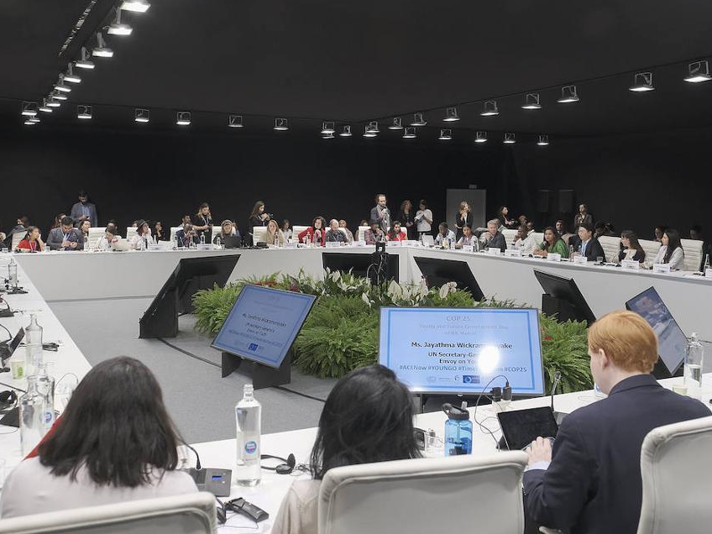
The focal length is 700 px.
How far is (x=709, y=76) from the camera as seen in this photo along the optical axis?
7581 mm

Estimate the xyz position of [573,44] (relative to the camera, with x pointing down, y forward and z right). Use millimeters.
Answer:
(-2099, 6589, 2061)

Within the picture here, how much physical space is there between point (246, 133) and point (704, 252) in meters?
9.99

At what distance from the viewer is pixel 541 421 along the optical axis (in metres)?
2.37

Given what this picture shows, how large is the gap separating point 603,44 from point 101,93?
7209 mm

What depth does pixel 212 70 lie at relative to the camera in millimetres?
8455

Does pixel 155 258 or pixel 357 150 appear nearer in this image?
pixel 155 258

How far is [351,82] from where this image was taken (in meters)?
9.07

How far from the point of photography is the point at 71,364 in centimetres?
353

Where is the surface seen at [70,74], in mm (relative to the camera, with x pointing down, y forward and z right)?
(-2293, 8506, -3390)

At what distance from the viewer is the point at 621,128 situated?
13719 millimetres

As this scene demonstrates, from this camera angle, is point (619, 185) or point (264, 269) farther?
point (619, 185)

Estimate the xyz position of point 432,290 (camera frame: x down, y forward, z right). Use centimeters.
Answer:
(22, 657, 72)

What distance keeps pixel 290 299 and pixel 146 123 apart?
10988 millimetres

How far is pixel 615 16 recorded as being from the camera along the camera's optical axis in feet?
18.3

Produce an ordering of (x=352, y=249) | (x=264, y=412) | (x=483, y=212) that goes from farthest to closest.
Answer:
(x=483, y=212) → (x=352, y=249) → (x=264, y=412)

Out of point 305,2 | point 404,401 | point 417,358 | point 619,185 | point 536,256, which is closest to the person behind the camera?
point 404,401

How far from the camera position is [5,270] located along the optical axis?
7.98 m

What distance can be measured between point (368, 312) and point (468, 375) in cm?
303

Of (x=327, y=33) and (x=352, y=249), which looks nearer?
(x=327, y=33)

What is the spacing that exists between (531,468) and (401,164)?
55.0 feet

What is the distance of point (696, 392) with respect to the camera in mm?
3097

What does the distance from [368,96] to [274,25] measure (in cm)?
399
